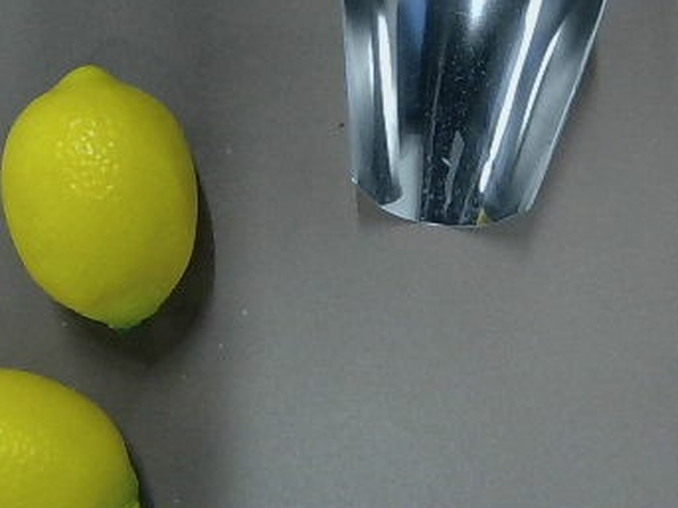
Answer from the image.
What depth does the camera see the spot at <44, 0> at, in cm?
37.1 cm
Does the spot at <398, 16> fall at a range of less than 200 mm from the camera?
no
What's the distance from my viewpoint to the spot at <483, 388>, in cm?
37.4 cm
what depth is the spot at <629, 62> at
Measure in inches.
14.1 in
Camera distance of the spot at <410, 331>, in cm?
37.4 cm
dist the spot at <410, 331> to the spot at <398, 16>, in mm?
126 mm
